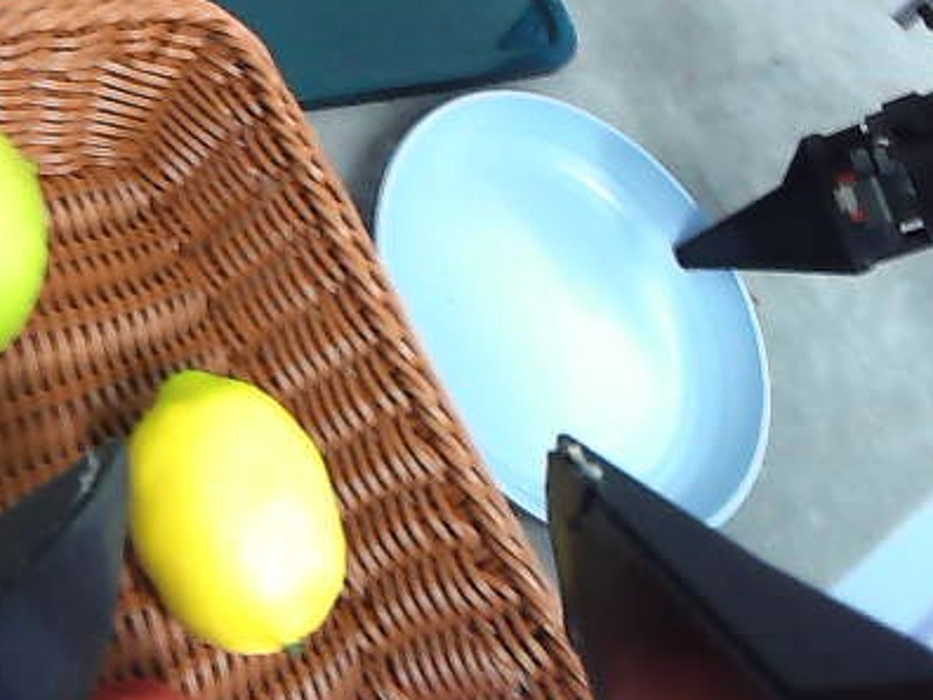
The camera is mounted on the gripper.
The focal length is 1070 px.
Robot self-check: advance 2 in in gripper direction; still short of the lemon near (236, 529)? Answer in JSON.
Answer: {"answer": true}
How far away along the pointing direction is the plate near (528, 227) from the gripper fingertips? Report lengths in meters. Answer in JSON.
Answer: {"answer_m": 0.340}
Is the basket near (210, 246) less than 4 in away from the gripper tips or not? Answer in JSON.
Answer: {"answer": false}
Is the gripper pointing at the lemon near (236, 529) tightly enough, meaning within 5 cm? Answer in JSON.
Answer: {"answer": false}
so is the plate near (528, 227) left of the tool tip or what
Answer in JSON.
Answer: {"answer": false}
